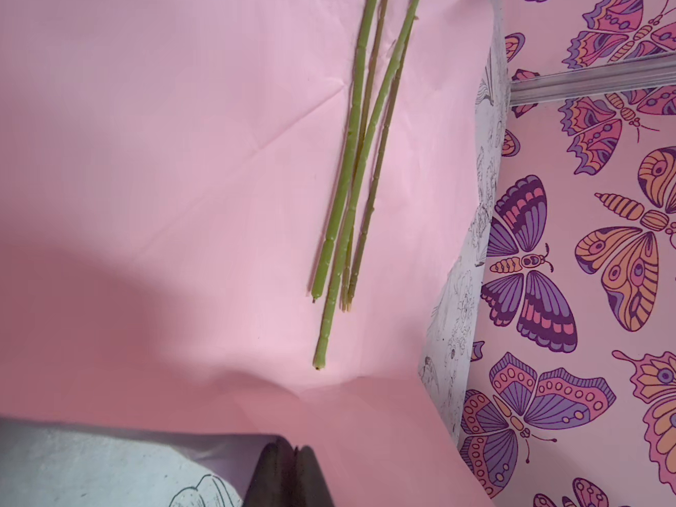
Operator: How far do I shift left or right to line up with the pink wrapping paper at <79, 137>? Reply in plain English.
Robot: With respect to the gripper tips, the lateral displacement of the pink wrapping paper at <79, 137> is 5.4 centimetres to the left.
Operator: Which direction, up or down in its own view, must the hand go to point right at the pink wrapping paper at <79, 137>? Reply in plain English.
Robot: In the wrist camera image, pointing straight at the pink wrapping paper at <79, 137> requires the gripper to move up.
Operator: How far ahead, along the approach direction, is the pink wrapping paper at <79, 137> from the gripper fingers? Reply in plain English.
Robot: The forward distance from the fingertips along the gripper's pointing direction to the pink wrapping paper at <79, 137> is 3.6 centimetres.
